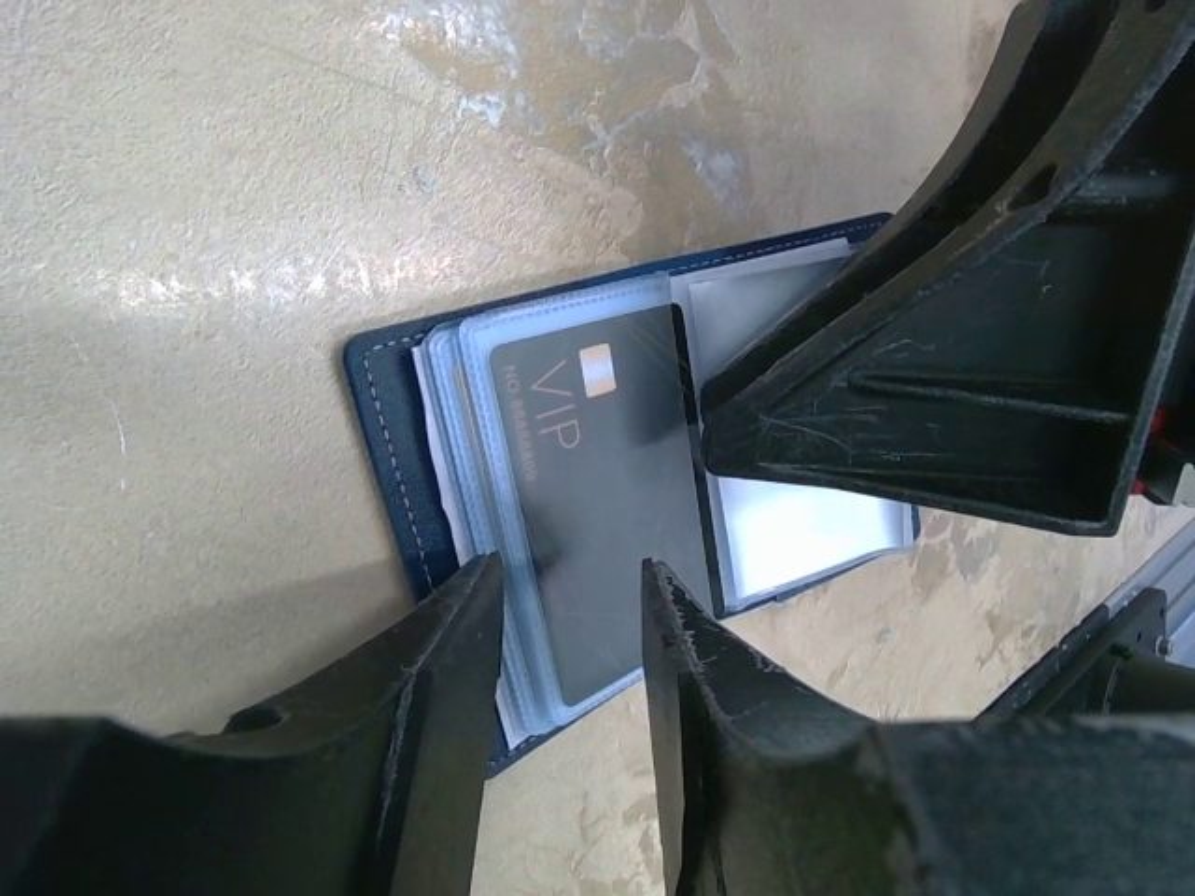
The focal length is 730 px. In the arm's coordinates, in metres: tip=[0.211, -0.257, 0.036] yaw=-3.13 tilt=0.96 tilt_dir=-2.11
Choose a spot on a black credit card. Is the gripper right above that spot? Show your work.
Black credit card: at (598, 504)
Spot straight below the gripper: (536, 563)
Error right in the image ≈ 0.016 m
Error up in the image ≈ 0.012 m
Image right, in the arm's axes = (cos(yaw), sin(yaw)) = (cos(-3.13), sin(-3.13)) = (-1.000, -0.012)
Image up, in the arm's axes = (-sin(yaw), cos(yaw)) = (0.012, -1.000)
Move = error right × image right + error up × image up = 0.016 × (-1.000, -0.012) + 0.012 × (0.012, -1.000) = (-0.016, -0.012) m
Goal = tip + move = (0.211, -0.257) + (-0.016, -0.012) = (0.195, -0.269) m
Length of the move = √((-0.016)² + (-0.012)²) = 0.02000 m
Lined up (within 0.02 m)? 0.02000 ≥ 0.02, so no
